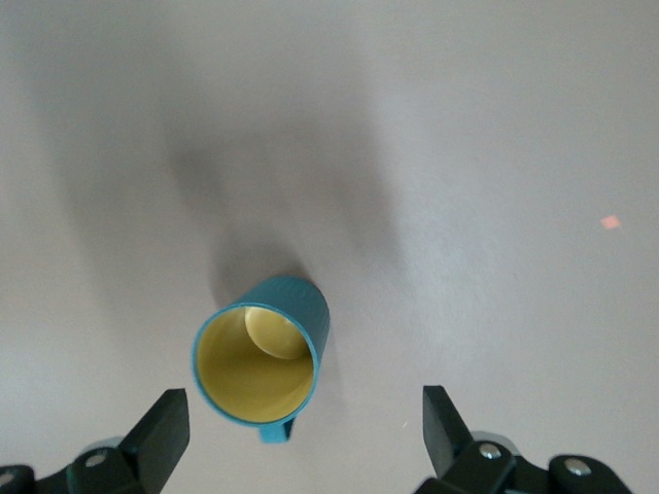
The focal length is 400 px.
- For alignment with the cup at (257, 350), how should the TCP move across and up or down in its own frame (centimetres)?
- Left: 4.8 centimetres, down: 4.1 centimetres.
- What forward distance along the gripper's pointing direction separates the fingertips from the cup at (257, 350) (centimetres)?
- Approx. 15.5 centimetres.
